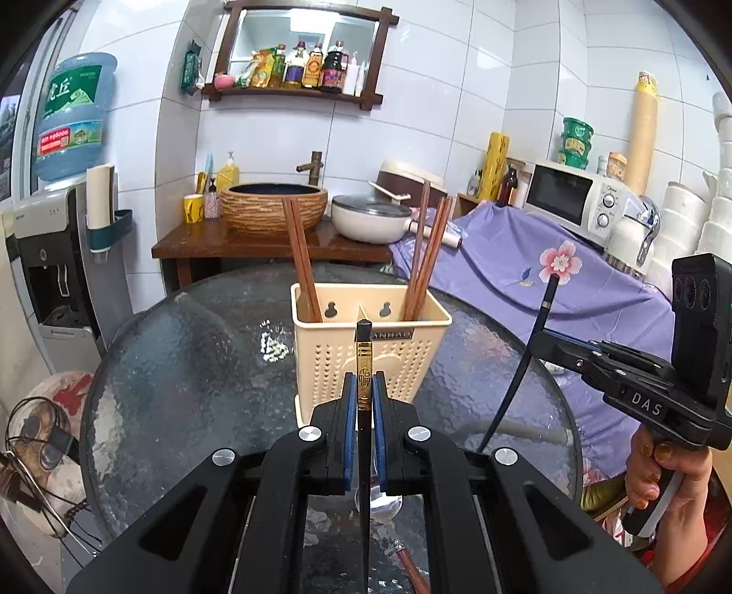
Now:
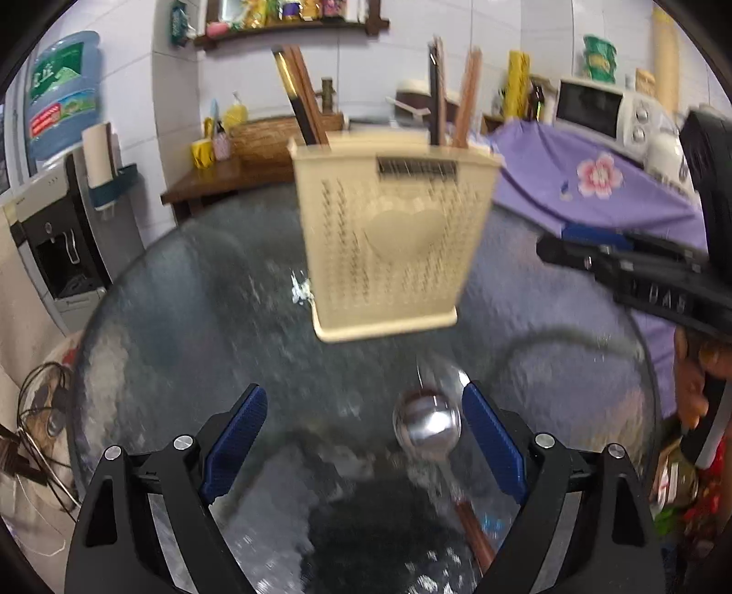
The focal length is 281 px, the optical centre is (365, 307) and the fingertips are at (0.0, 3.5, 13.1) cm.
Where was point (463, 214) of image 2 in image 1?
[415, 358]
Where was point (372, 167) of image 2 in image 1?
[352, 335]
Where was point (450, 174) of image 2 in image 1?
[407, 335]
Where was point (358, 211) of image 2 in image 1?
[339, 360]
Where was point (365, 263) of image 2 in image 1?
[341, 387]
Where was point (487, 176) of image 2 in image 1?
[437, 332]
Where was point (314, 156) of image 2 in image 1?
[311, 326]
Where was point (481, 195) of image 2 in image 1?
[431, 344]
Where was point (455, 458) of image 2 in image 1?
[398, 522]
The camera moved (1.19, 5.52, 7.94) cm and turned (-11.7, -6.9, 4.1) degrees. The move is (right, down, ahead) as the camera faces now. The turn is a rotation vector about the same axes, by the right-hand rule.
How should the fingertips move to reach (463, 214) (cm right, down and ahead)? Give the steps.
Same point in image 1: (415, 358)
Lens distortion: too large to triangulate
Estimated depth ~ 17.9 cm
Right of the camera ~ 6.8 cm
Down from the camera ~ -6.5 cm
Offset = (right, down, depth) - fingertips = (6.8, -6.5, 17.9) - (0.0, 3.5, 13.1) = (6.8, -10.0, 4.8) cm
Between the fingers? no
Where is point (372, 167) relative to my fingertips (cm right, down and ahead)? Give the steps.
Same point in image 1: (352, 335)
Lens distortion: too large to triangulate
Estimated depth ~ 14.6 cm
Right of the camera ~ 0.4 cm
Down from the camera ~ -8.0 cm
Offset = (right, down, depth) - fingertips = (0.4, -8.0, 14.6) - (0.0, 3.5, 13.1) = (0.4, -11.5, 1.5) cm
Between the fingers? no
